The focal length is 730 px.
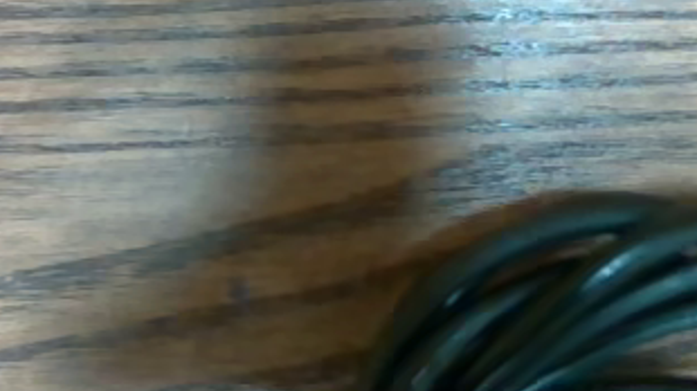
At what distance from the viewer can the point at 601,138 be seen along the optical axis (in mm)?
101

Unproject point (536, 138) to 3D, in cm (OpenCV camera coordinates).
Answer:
(2.6, -0.8, 10.1)

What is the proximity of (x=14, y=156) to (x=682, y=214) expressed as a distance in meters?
0.091

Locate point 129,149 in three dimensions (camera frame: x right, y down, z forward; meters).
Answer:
(-0.030, -0.006, 0.103)

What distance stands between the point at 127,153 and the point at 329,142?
2.8cm

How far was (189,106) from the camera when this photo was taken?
0.333 feet

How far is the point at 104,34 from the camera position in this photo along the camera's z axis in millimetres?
100

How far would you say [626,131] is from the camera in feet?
0.330

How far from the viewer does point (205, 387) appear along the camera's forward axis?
107 mm

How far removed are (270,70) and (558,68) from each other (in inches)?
1.55

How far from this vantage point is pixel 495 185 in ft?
0.334

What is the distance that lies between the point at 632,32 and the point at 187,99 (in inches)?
2.42

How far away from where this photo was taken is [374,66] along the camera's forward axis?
0.327ft

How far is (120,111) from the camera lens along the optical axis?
4.01 inches

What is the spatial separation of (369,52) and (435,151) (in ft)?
0.053

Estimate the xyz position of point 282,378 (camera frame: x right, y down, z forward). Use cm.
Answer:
(-1.0, 2.7, 10.7)

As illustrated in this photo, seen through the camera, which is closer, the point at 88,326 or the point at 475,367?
the point at 475,367

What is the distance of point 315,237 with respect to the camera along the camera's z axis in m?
0.103
